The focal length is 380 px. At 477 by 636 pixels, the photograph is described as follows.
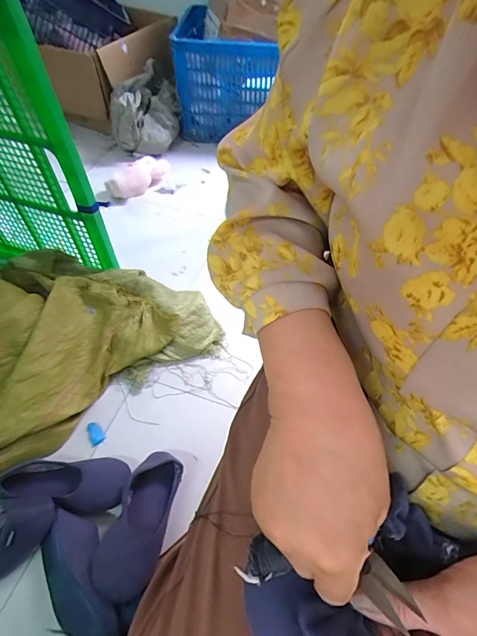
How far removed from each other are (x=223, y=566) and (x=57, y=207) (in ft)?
2.837

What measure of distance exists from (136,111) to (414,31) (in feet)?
4.823

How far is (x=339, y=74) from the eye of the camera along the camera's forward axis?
0.186 m

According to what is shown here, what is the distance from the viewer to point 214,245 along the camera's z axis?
0.305 meters

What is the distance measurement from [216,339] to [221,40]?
40.47 inches

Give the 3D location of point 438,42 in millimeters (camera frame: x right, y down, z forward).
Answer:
(87, -120, 165)

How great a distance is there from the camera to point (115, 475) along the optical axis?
28.84 inches

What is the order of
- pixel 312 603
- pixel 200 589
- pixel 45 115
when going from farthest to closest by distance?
pixel 45 115 > pixel 200 589 > pixel 312 603

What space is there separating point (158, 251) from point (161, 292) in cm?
41.5

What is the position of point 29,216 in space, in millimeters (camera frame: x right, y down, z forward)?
(-529, -258, 961)

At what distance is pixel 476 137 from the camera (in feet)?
0.540

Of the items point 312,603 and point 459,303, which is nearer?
point 459,303

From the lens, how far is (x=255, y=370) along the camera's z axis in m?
0.922

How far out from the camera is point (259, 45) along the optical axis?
4.212 ft

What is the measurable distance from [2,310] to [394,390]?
81.9 cm

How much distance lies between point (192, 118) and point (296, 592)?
1.626 meters

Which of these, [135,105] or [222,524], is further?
[135,105]

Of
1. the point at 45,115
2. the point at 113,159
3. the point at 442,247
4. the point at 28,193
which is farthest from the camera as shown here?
the point at 113,159

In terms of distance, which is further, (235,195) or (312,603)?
(235,195)

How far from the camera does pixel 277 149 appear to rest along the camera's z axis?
0.276 meters

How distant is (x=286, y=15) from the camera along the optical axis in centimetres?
20.4

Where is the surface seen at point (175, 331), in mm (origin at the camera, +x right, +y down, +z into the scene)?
(-152, 33, 919)

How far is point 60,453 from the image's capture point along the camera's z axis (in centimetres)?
79.7
